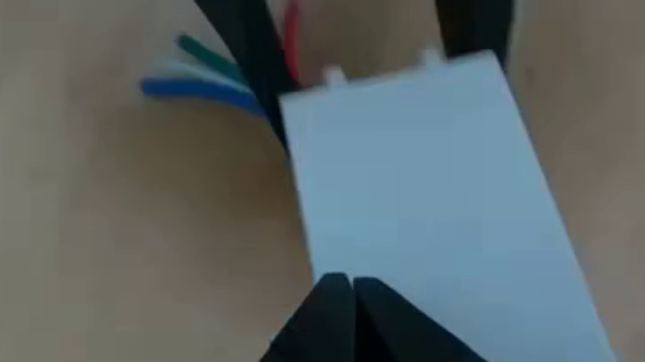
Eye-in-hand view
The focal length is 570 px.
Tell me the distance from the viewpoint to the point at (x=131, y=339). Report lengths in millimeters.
151mm
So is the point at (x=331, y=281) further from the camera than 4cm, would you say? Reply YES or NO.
YES
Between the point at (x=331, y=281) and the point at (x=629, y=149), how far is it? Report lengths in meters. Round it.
0.11m
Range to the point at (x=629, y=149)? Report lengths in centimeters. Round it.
17cm
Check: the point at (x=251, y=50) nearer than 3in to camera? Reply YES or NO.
NO
